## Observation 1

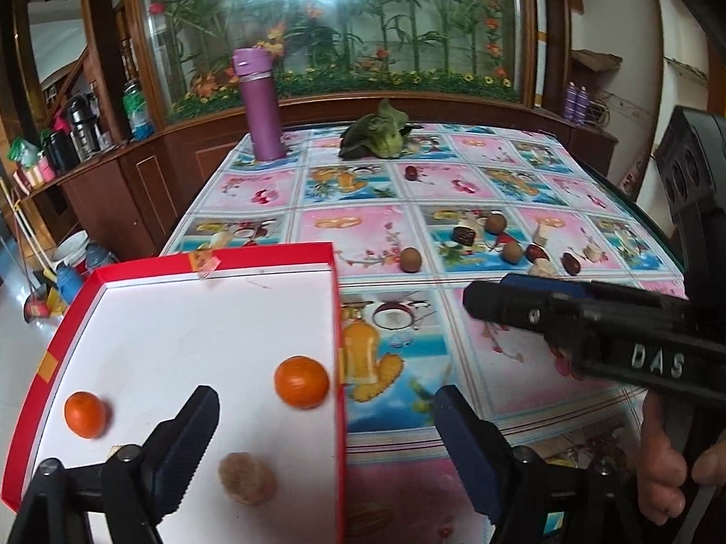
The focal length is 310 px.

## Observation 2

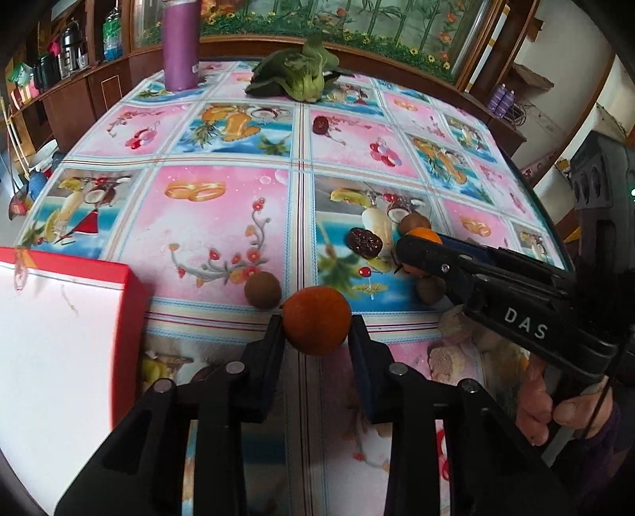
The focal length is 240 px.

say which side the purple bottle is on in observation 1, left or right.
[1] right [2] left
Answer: [2] left
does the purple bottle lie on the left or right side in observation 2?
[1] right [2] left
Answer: [1] right
